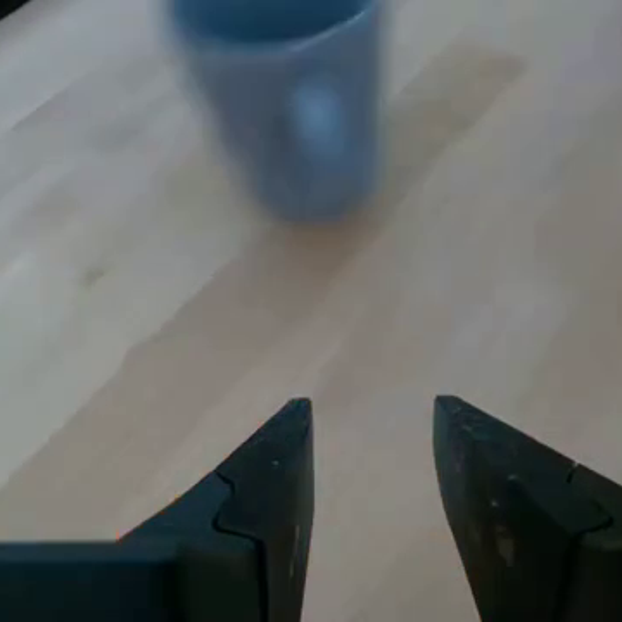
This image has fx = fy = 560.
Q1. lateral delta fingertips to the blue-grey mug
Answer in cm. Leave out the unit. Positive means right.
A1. -2.2

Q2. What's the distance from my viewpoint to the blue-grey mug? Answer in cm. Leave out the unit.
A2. 18.8

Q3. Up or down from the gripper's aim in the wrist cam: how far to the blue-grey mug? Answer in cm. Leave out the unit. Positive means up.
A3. +7.5

